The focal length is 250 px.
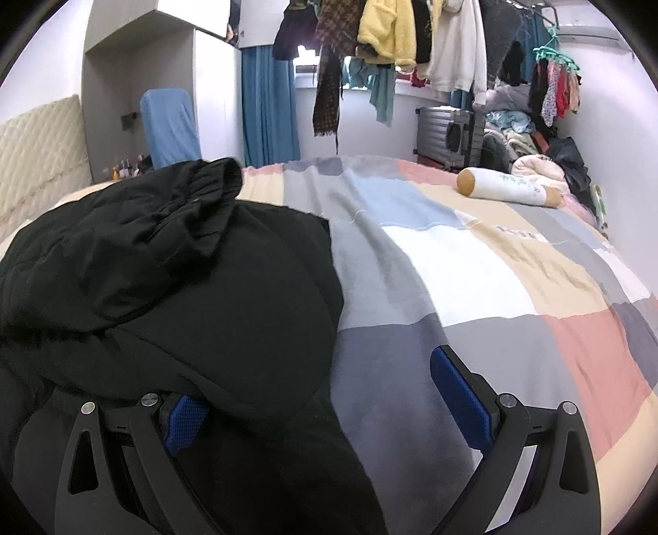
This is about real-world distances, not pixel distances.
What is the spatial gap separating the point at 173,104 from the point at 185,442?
1147mm

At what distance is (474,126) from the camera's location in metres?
1.149

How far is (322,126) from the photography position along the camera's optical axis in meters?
1.032

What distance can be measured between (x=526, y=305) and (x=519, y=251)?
0.119 meters

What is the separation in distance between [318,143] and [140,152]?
1276mm

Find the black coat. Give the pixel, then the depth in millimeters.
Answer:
[173, 280], 104 millimeters

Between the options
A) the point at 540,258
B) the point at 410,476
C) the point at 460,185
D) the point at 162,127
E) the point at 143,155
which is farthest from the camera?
the point at 143,155

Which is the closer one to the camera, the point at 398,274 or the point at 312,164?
the point at 398,274

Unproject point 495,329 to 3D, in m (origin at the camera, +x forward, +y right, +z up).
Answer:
(0.182, 0.147, -0.048)

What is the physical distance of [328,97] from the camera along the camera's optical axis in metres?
0.940

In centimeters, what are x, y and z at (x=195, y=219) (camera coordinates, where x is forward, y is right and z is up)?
(11.7, -6.8, 2.9)

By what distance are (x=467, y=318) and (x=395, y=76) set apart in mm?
1443

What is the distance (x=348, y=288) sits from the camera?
233mm

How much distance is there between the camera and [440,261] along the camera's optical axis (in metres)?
0.261

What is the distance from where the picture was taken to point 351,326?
19.6 cm

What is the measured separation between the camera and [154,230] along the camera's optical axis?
0.343 ft

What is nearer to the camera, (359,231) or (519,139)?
(359,231)

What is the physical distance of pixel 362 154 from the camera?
180.8 cm
